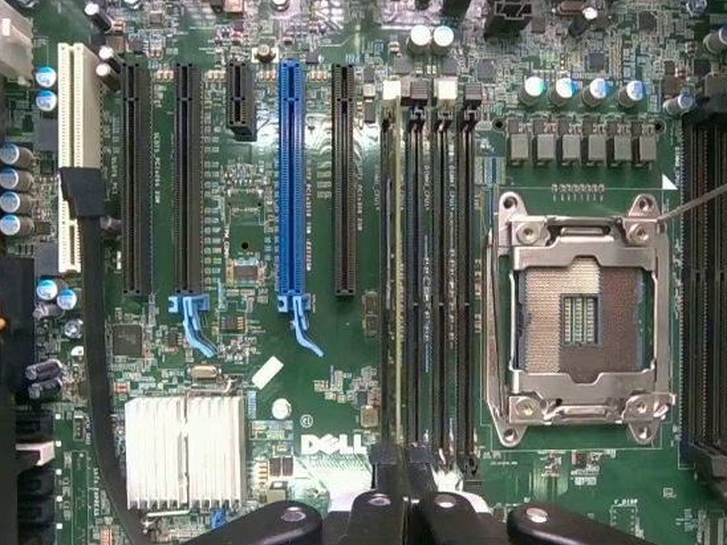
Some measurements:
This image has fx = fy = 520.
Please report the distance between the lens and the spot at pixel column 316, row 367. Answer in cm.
20.9

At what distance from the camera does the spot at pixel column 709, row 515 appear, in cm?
21.2

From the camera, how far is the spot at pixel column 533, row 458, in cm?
21.0

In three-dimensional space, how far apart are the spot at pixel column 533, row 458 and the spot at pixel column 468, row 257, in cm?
8.6

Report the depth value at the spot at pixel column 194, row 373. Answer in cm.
20.7

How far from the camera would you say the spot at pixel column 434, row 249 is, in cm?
20.9

